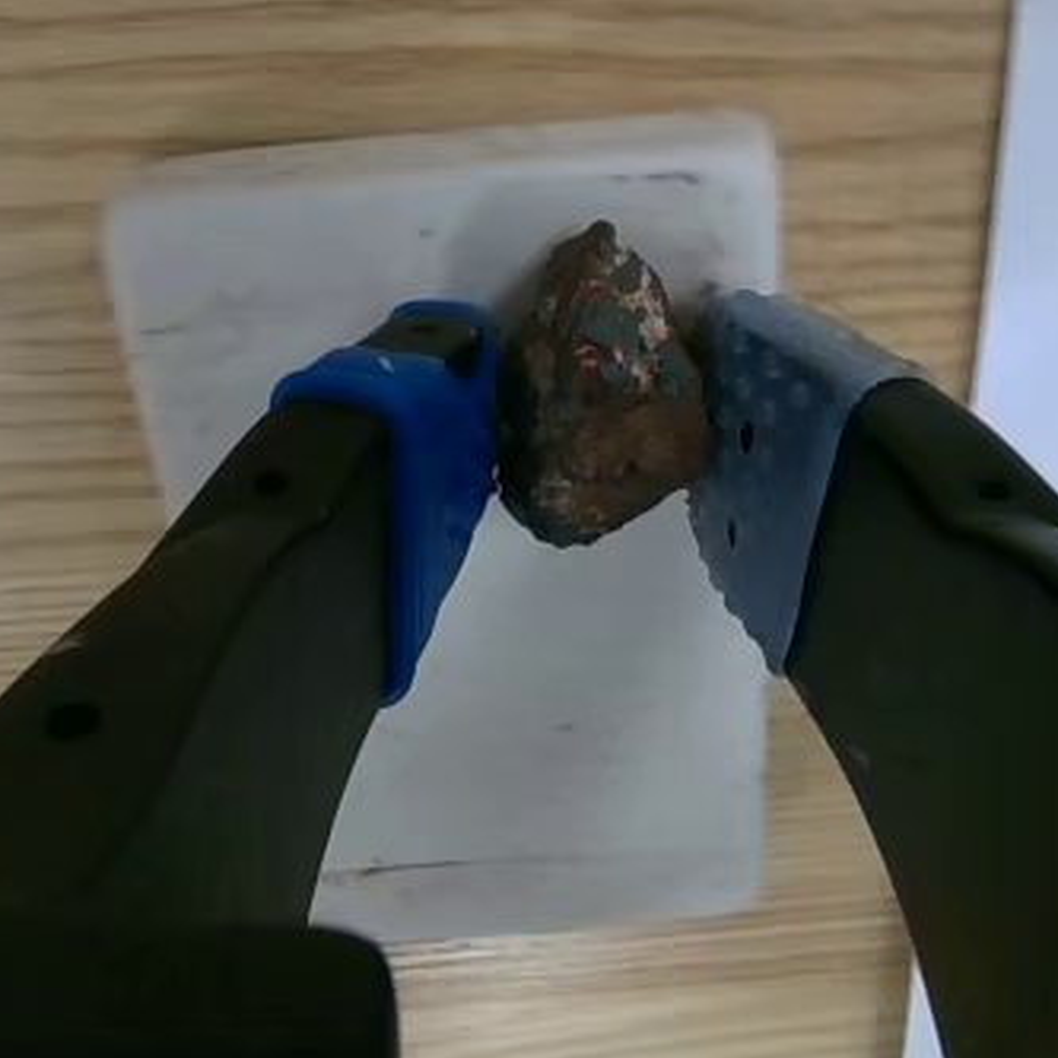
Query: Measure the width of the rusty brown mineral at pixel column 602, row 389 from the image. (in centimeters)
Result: 1.9 cm
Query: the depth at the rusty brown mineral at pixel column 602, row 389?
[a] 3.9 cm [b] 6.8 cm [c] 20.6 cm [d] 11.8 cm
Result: d
